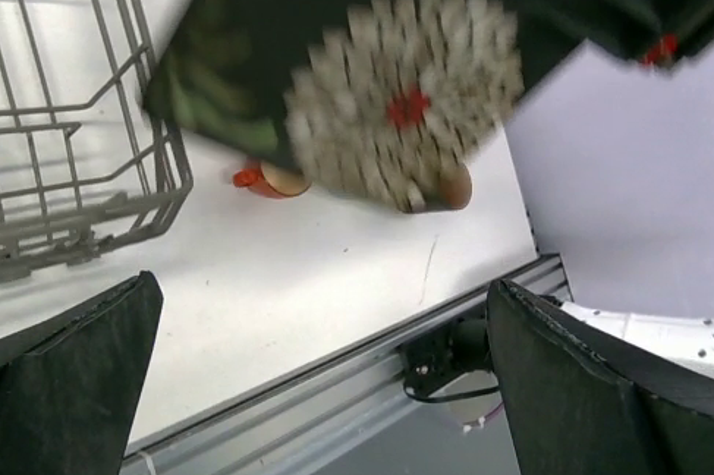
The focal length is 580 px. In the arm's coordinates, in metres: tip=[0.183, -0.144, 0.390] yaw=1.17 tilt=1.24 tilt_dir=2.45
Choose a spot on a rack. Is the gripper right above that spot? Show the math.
Rack: pixel (25, 163)
Where the gripper would land: (19, 333)
Gap right in the image ≈ -0.014 m
Gap up in the image ≈ 0.134 m
Image right, in the arm's axes = (cos(yaw), sin(yaw)) = (cos(1.17), sin(1.17)) = (0.390, 0.921)
Image up, in the arm's axes = (-sin(yaw), cos(yaw)) = (-0.921, 0.390)
Move = gap right × image right + gap up × image up = -0.014 × (0.390, 0.921) + 0.134 × (-0.921, 0.390) = (-0.129, 0.039) m
Target = tip + move = (0.183, -0.144) + (-0.129, 0.039) = (0.054, -0.105) m
Distance to move = √((-0.129)² + 0.039²) = 0.135 m
Lined up (within 0.02 m)? 0.135 ≥ 0.02, so no
